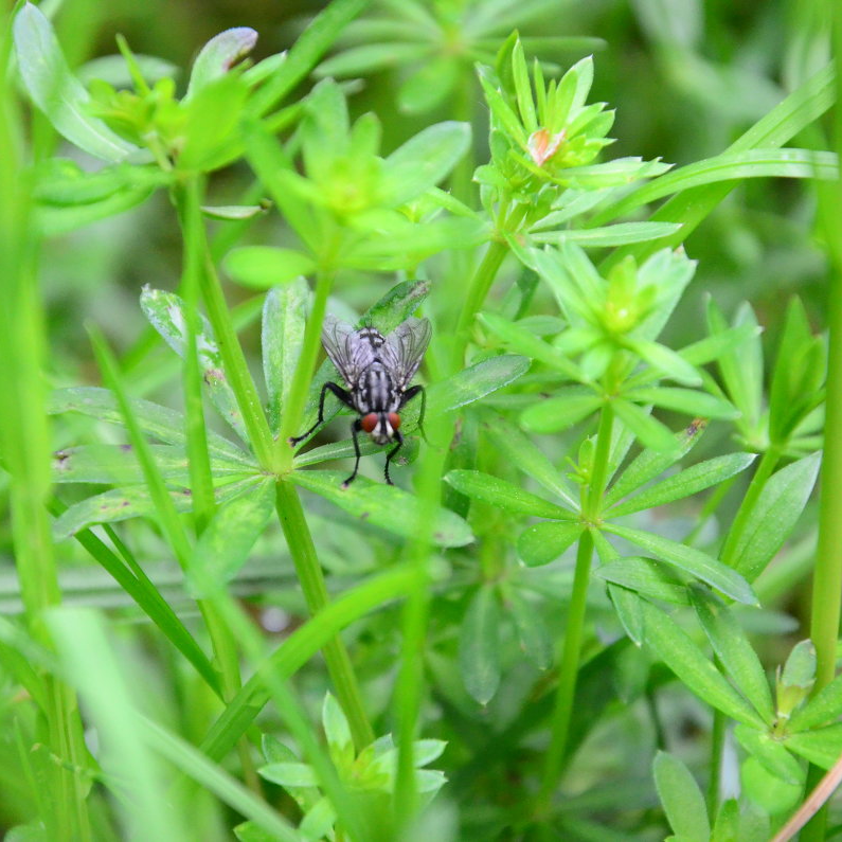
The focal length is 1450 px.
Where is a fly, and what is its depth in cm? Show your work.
Position in the image: (374, 379)
Edges: (347, 486), (380, 333)
Size in pixels = sqrt((380 - 347)**2 + (486 - 333)**2) = 157 px
Actual size ~ 1.3 cm
Depth = focal length * actual size / size in pixels = 1450 * 1.3 / 157 = 12.0 cm
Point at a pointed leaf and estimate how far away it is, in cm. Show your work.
Position in the image: (383, 506)
Edges: (291, 473), (472, 538)
Size in pixels = sqrt((472 - 291)**2 + (538 - 473)**2) = 192 px
Actual size ~ 1.3 cm
Depth = focal length * actual size / size in pixels = 1450 * 1.3 / 192 = 9.8 cm
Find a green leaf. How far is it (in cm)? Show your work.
Position in the image: (131, 505)
Edges: (55, 520), (258, 480)
Size in pixels = sqrt((258 - 55)**2 + (520 - 480)**2) = 207 px
Actual size ~ 1.4 cm
Depth = focal length * actual size / size in pixels = 1450 * 1.4 / 207 = 9.8 cm
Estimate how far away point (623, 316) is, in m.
0.097
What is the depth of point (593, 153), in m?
0.109
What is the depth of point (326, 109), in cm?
9.3
